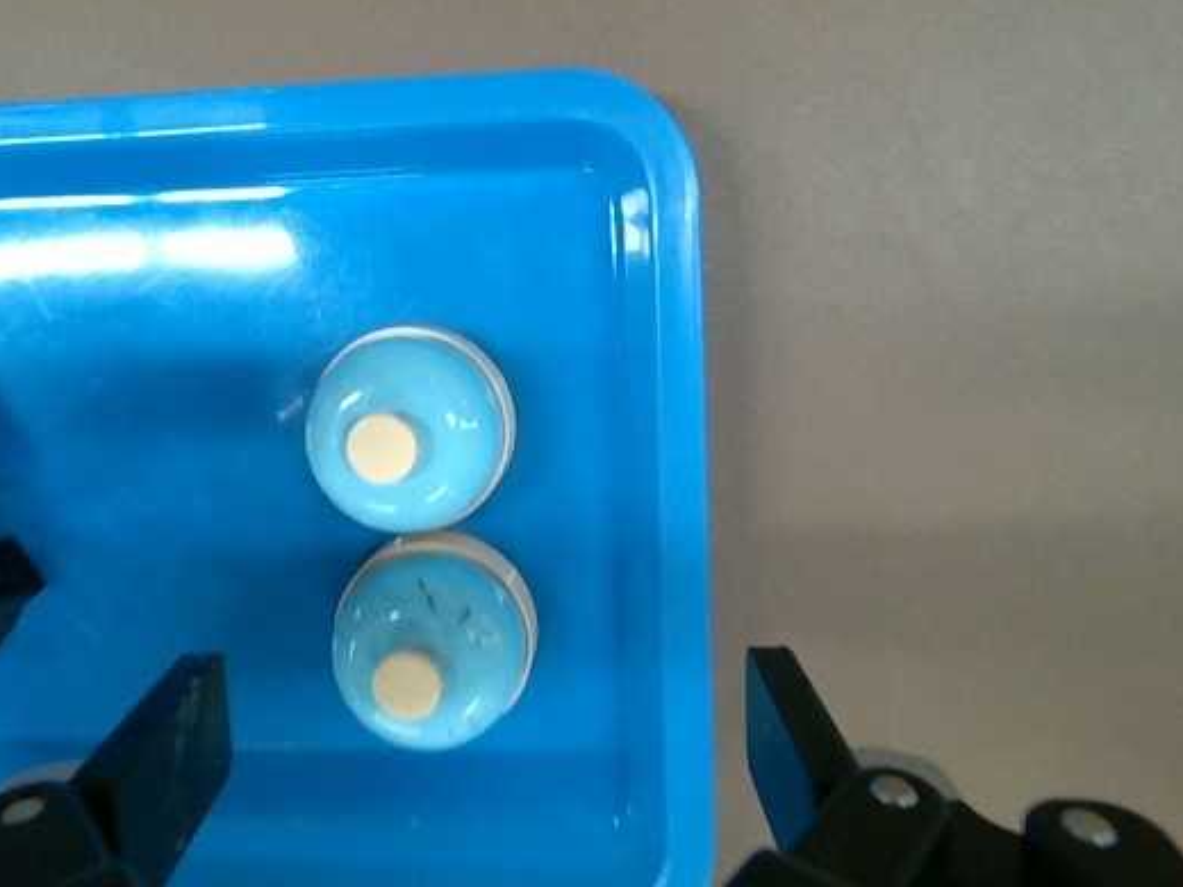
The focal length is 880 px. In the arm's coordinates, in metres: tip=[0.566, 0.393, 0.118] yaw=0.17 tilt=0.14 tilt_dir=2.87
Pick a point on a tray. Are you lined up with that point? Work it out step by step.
Tray: at (126, 278)
Going straight down, the gripper lands at: (556, 508)
Gap right in the image ≈ -0.143 m
Gap up in the image ≈ 0.077 m
Image right, in the arm's axes = (cos(yaw), sin(yaw)) = (cos(0.17), sin(0.17)) = (0.986, 0.169)
Image up, in the arm's axes = (-sin(yaw), cos(yaw)) = (-0.169, 0.986)
Move = gap right × image right + gap up × image up = -0.143 × (0.986, 0.169) + 0.077 × (-0.169, 0.986) = (-0.154, 0.052) m
New position = tip + move = (0.566, 0.393) + (-0.154, 0.052) = (0.412, 0.445) m
Length of the move = √((-0.154)² + 0.052²) = 0.163 m
Lined up (within 0.02 m)? 0.163 ≥ 0.02, so no
